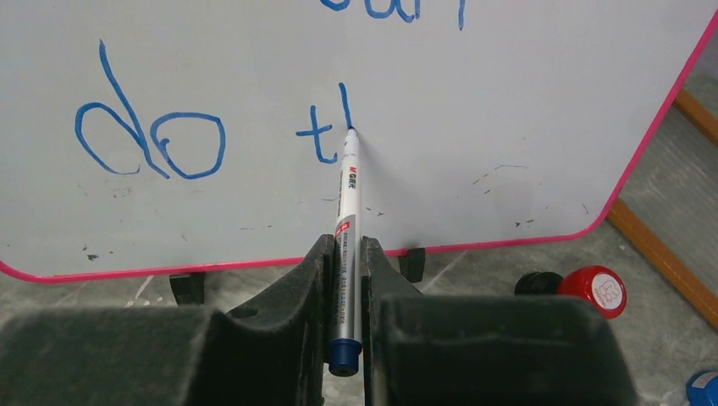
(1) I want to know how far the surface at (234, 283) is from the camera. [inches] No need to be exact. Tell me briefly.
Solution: 11 inches, roughly.
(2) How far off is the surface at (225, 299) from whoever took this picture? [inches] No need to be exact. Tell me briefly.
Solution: 10 inches, roughly.
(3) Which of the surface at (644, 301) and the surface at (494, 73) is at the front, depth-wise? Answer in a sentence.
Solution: The surface at (494, 73) is the nearer one.
